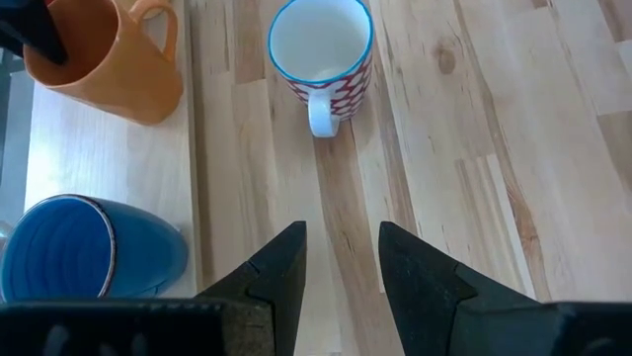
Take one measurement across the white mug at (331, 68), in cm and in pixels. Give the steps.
Physical size ≈ 7.4 cm
Edges: (276, 68), (370, 68)
Size in the image = 370 − 276 = 94 px
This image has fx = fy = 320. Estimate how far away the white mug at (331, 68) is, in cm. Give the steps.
Distance = focal length × physical size ÷ size in the image = 320 × 7.4 ÷ 94 = 25.2 cm
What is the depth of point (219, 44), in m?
0.39
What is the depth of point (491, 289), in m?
0.06
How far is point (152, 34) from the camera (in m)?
0.36
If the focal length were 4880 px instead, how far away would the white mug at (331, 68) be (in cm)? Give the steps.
Distance = focal length × physical size ÷ size in the image = 4880 × 7.4 ÷ 94 = 384.2 cm
